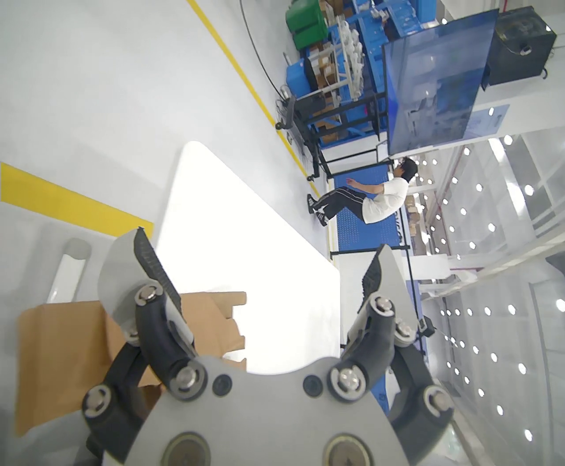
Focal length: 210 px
Say the depth of point (145,160). Give it in meters.
0.86m.

Say the depth of point (359,295). Give it in meters.
3.27m.

Say the depth of point (193,73). Give it in meters.
1.17m.

Say the depth of point (193,73). Give it in meters.
1.16m.

Say the depth of point (399,111). Give it in meters.
1.99m.

Say the depth of point (212,135). Give it in meters.
1.26m.

distance camera point (340,33)
Give it in meters.
2.18m.

